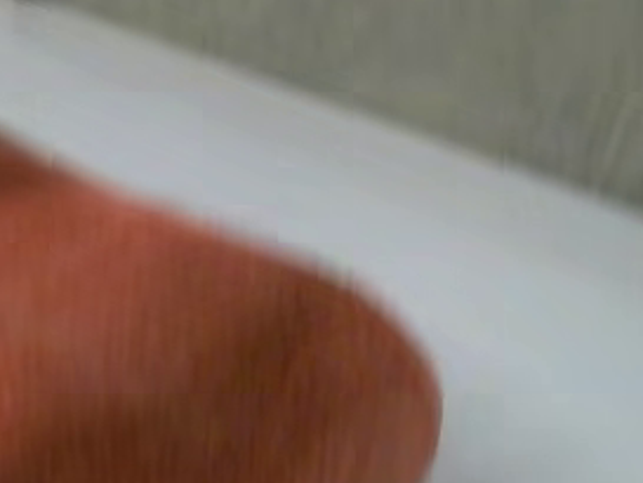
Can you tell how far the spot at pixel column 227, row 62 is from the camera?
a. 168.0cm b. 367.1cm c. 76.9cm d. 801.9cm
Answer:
c
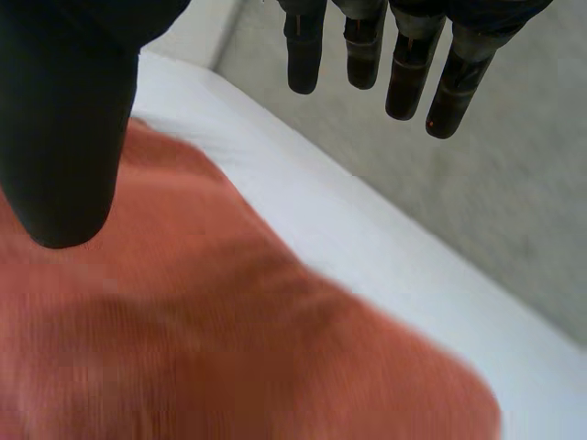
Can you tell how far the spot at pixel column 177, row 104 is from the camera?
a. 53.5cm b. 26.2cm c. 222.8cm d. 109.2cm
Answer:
a
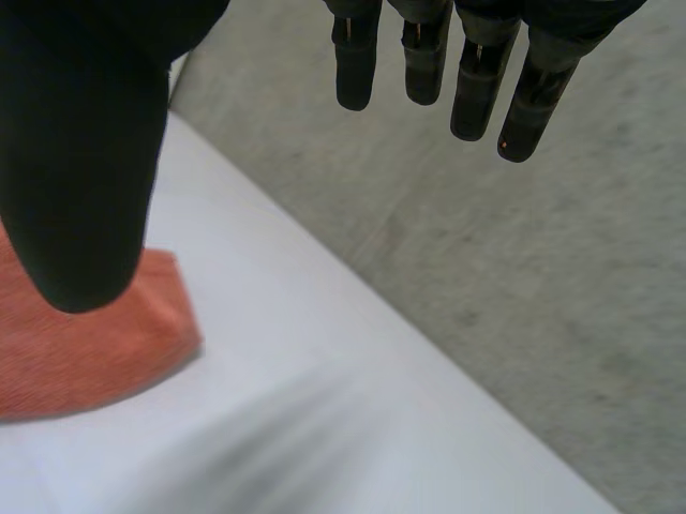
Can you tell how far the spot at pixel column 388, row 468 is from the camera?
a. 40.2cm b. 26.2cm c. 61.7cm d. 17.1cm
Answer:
a
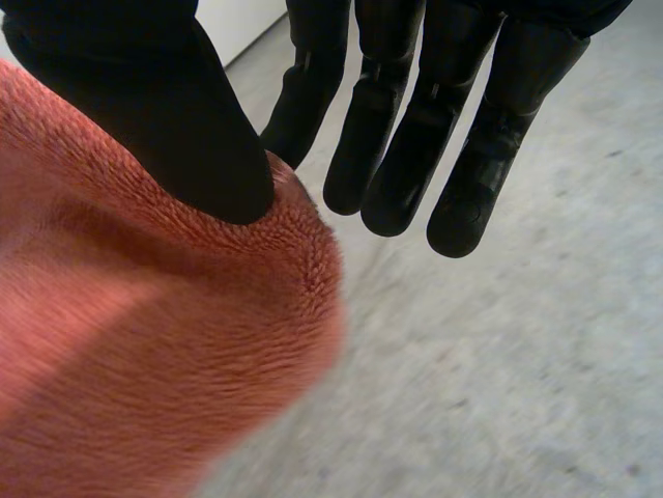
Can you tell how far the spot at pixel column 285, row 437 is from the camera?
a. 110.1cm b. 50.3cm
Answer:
b
